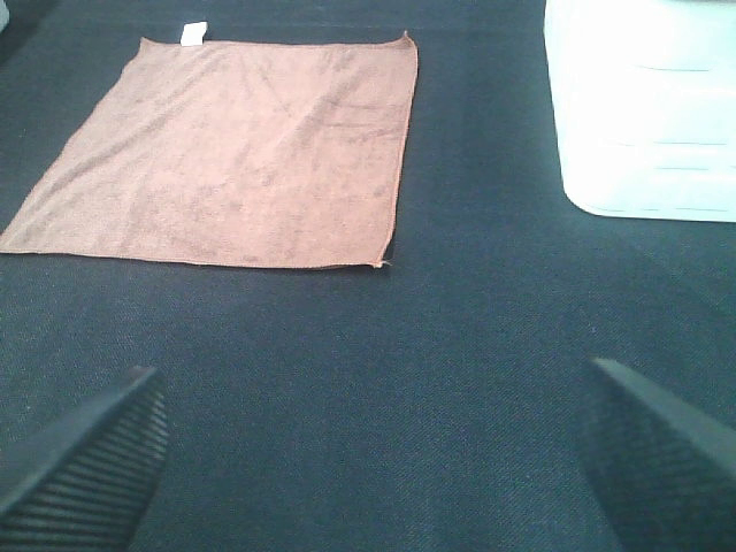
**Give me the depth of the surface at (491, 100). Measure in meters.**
0.570m

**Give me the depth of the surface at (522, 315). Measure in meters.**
0.418m

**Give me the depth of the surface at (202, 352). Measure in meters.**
0.420m

